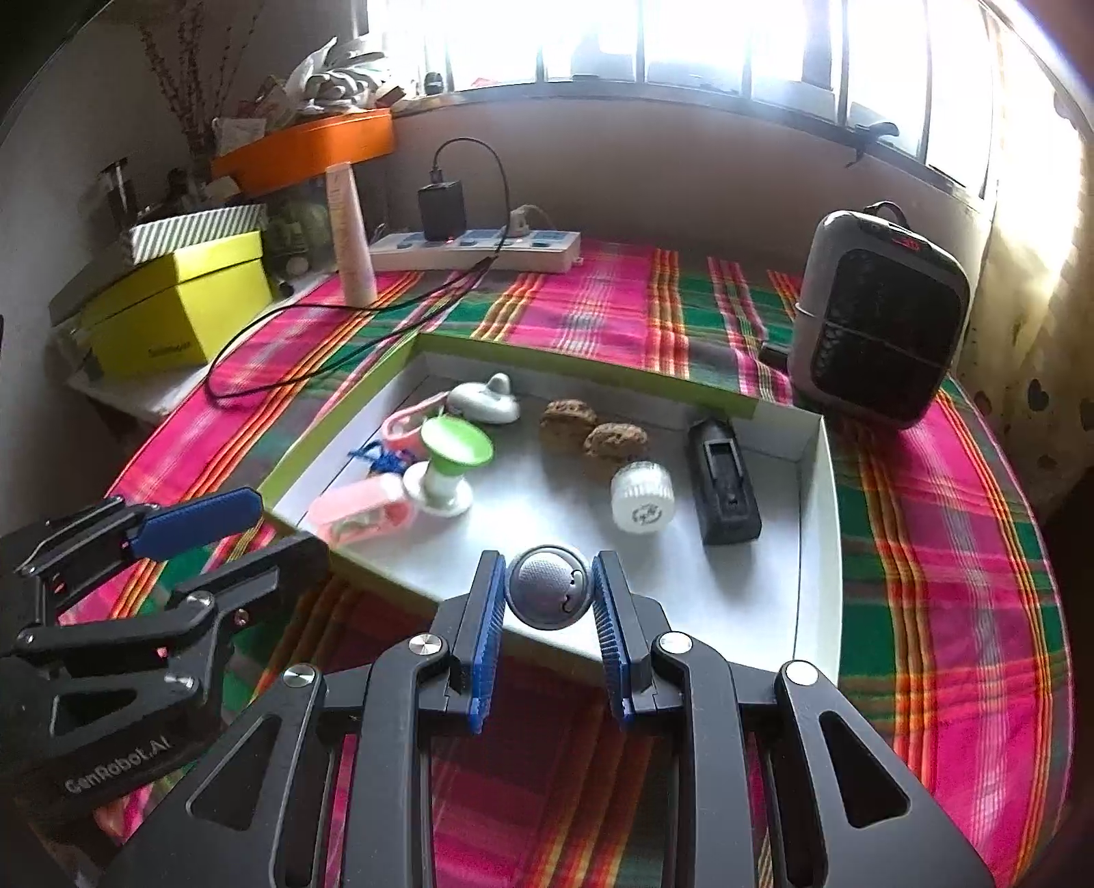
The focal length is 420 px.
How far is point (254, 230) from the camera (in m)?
0.370
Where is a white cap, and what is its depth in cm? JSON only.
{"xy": [643, 504], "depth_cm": 16.7}
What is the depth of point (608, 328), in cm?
30.3
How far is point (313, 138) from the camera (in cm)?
34.2
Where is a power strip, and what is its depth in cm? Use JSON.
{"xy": [541, 251], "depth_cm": 37.8}
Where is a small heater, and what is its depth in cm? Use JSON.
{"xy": [883, 303], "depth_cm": 17.2}
